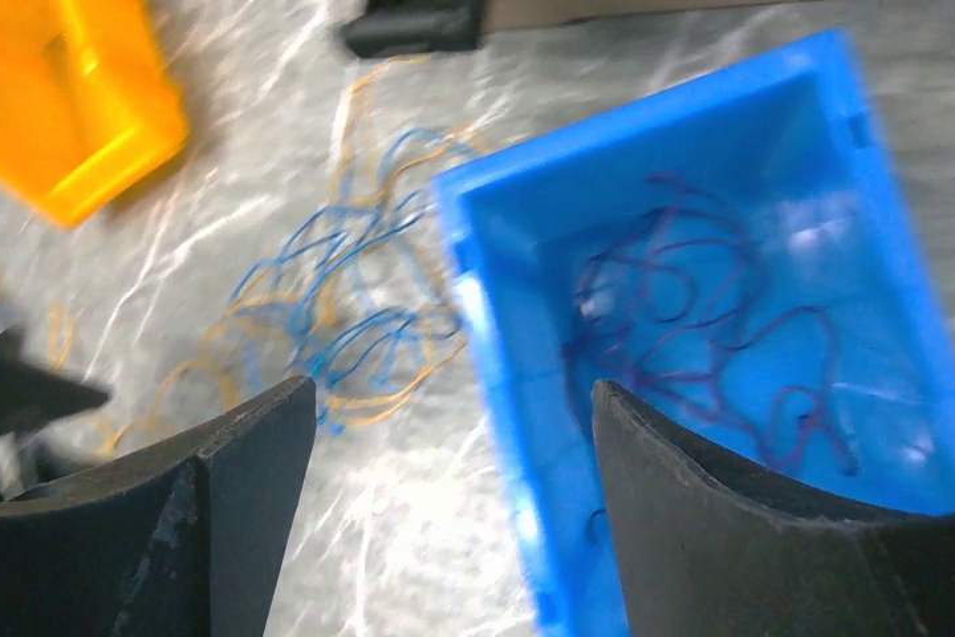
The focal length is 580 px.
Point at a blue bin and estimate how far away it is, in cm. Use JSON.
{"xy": [762, 136], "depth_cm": 23.0}
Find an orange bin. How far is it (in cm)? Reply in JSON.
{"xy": [66, 96], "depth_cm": 46.5}
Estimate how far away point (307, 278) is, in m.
0.384
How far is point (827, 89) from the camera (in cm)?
18.9
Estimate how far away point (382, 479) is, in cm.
35.8
